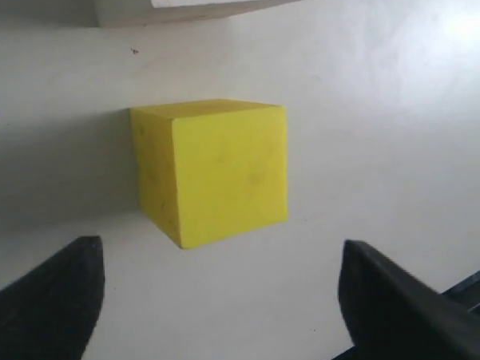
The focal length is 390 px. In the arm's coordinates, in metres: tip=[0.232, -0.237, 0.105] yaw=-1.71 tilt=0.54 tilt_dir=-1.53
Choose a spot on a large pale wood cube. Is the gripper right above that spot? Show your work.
Large pale wood cube: at (120, 6)
Where the gripper would land: (117, 172)
Gap right in the image ≈ -0.003 m
Gap up in the image ≈ 0.081 m
Image right, in the arm's axes = (cos(yaw), sin(yaw)) = (cos(-1.71), sin(-1.71)) = (-0.139, -0.990)
Image up, in the arm's axes = (-sin(yaw), cos(yaw)) = (0.990, -0.139)
Move = gap right × image right + gap up × image up = -0.003 × (-0.139, -0.990) + 0.081 × (0.990, -0.139) = (0.081, -0.008) m
New position = tip + move = (0.232, -0.237) + (0.081, -0.008) = (0.313, -0.245) m
Distance to move = √(0.081² + (-0.008)²) = 0.081 m
Lined up (within 0.02 m)? 0.081 ≥ 0.02, so no
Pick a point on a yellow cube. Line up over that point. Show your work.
Yellow cube: at (211, 156)
Where the gripper would land: (117, 172)
Gap right in the image ≈ 0.026 m
Gap up in the image ≈ 0.020 m
Image right, in the arm's axes = (cos(yaw), sin(yaw)) = (cos(-1.71), sin(-1.71)) = (-0.139, -0.990)
Image up, in the arm's axes = (-sin(yaw), cos(yaw)) = (0.990, -0.139)
Move = gap right × image right + gap up × image up = 0.026 × (-0.139, -0.990) + 0.020 × (0.990, -0.139) = (0.016, -0.029) m
New position = tip + move = (0.232, -0.237) + (0.016, -0.029) = (0.248, -0.266) m
Distance to move = √(0.016² + (-0.029)²) = 0.033 m
Lined up to begin with (within 0.02 m)? 0.033 ≥ 0.02, so no
